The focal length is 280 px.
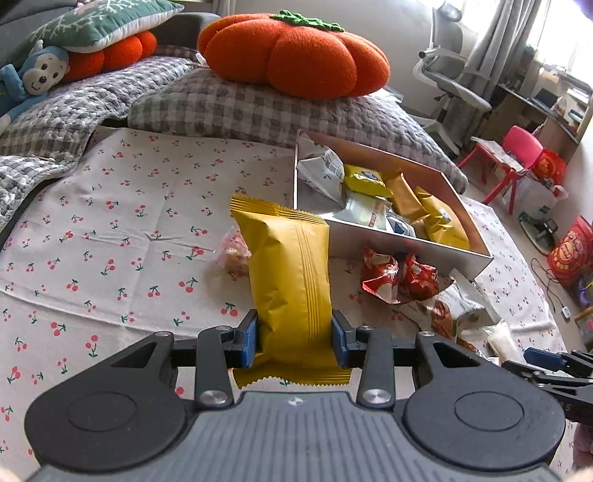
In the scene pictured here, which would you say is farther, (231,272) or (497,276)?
(497,276)

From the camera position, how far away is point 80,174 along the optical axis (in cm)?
26.7

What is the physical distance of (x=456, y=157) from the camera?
1.573 m

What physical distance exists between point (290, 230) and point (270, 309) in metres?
0.045

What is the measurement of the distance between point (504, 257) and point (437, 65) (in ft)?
5.637

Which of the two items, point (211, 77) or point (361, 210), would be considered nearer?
point (361, 210)

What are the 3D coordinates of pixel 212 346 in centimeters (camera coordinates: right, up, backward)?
(-2.7, -3.1, -8.6)

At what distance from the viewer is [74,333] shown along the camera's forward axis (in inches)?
6.45

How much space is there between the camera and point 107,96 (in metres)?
0.347

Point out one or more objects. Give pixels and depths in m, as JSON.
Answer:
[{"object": "open silver box", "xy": [408, 245], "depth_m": 0.258}, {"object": "orange pumpkin cushion", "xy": [293, 56], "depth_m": 0.326}, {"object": "checked quilt", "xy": [222, 108], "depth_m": 0.370}, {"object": "yellow snack packet", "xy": [289, 267], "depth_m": 0.137}]

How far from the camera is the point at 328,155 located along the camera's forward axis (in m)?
0.313

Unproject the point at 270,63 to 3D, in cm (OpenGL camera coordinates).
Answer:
(-3.5, 27.7, -33.7)

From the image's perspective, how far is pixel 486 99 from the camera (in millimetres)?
1534

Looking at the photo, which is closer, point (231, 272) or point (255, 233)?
point (255, 233)

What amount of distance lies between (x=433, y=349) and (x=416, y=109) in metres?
2.540

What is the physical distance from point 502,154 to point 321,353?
5.608ft

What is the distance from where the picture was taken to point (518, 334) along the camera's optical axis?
0.259 m

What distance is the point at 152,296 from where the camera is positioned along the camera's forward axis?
20.8 centimetres
